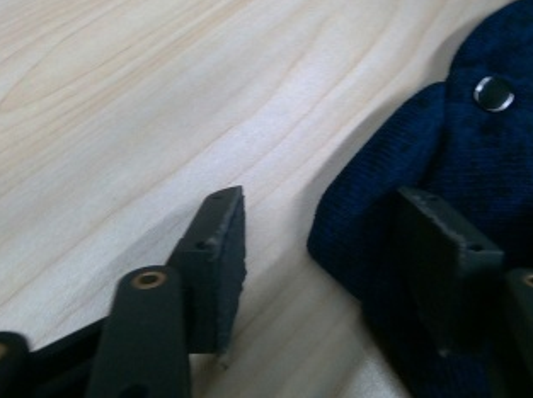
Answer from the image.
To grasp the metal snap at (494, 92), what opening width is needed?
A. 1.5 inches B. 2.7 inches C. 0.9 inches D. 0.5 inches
D
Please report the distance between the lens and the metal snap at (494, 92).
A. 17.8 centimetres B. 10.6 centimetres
B
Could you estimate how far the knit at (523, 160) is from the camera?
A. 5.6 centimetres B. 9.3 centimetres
B
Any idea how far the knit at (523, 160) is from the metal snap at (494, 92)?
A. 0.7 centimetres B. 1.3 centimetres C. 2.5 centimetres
C
